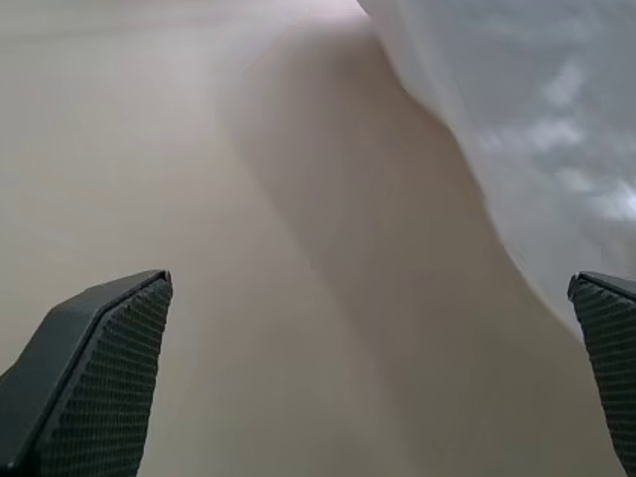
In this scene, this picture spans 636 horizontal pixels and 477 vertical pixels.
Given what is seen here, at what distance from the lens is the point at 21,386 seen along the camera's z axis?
0.062 metres

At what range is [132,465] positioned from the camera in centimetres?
8.1

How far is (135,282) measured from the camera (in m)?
0.093

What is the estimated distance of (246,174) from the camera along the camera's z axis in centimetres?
19.6

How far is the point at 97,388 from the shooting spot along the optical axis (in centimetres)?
6.9

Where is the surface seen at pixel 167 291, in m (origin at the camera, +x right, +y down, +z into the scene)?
(-0.026, 0.009, 0.103)

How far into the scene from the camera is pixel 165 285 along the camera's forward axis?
10.2 cm

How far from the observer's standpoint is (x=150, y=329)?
0.093 metres

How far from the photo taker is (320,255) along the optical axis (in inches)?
6.90

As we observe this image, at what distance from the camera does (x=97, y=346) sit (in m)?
0.069
